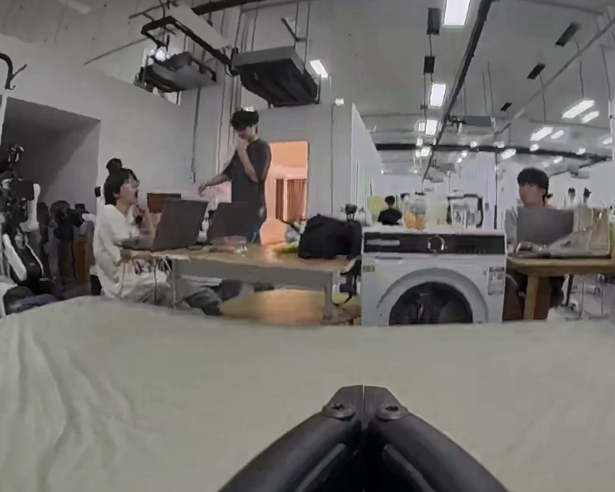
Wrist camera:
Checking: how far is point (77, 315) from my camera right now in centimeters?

96.3 cm from the camera.

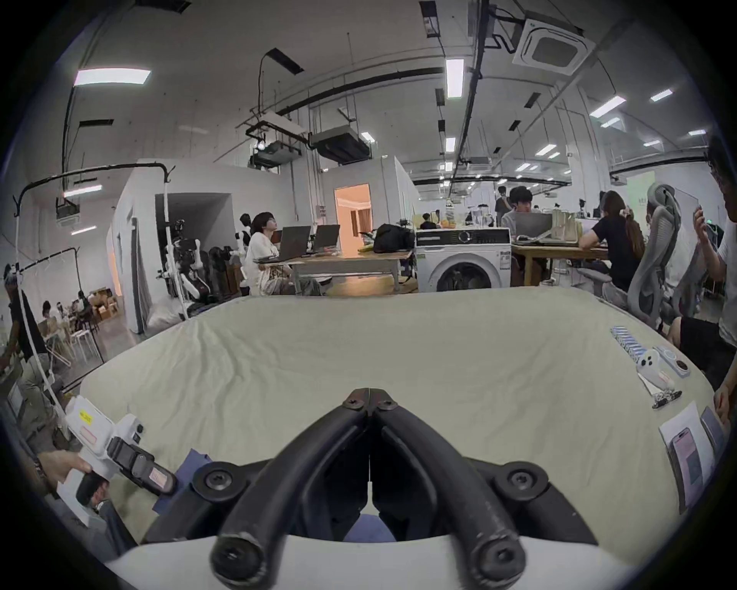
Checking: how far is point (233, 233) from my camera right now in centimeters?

424.3 cm from the camera.

